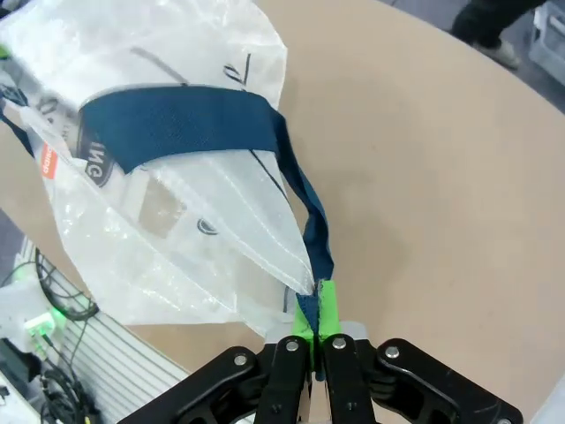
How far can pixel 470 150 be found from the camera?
0.347 m

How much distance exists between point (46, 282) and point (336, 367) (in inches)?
33.31

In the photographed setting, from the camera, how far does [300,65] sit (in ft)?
1.321

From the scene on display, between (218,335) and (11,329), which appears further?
(11,329)

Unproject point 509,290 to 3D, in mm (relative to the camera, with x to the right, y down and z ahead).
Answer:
(297, 87, 330)

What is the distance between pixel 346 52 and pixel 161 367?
69.2 centimetres

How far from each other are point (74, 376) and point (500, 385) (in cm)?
91.8

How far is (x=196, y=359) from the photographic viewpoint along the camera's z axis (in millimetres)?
422

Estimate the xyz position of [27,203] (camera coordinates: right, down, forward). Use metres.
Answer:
(-0.506, -0.037, 0.514)

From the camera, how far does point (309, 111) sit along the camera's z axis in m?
0.397

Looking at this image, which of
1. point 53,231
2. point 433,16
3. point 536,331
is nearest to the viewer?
point 536,331

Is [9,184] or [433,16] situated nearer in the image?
[9,184]

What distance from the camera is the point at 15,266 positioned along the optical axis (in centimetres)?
70.8

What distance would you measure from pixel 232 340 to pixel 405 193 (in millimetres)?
292

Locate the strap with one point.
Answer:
(317, 231)

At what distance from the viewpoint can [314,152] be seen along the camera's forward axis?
0.393m

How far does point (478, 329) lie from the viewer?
13.32 inches

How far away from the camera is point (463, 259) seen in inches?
13.67
